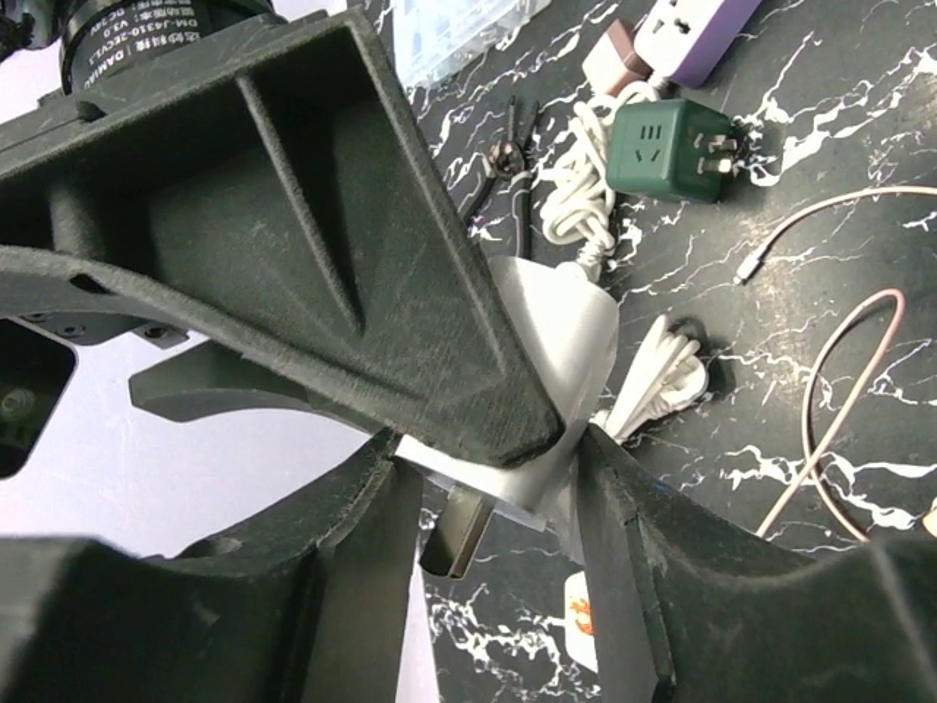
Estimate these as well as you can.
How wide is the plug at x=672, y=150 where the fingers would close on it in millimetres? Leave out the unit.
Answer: 79
